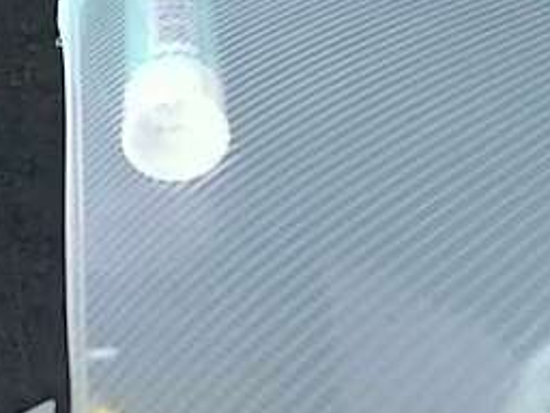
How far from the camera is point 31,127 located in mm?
215

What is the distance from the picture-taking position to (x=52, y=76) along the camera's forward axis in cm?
21.3

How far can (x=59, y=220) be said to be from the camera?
219mm

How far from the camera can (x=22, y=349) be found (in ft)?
0.73
